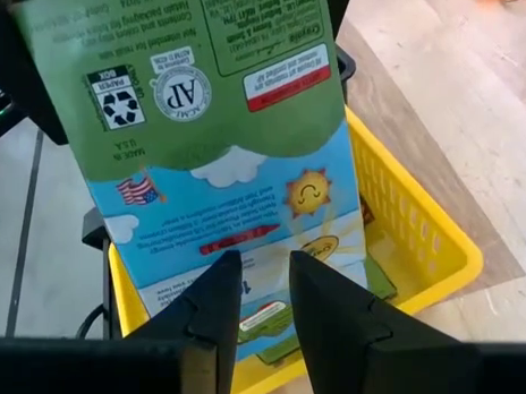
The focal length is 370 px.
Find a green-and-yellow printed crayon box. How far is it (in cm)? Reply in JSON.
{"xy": [193, 85], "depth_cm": 8.3}
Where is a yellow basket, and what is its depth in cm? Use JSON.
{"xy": [427, 256], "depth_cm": 15.2}
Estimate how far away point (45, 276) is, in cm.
164.7
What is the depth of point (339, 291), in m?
0.076
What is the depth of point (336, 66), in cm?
9.0
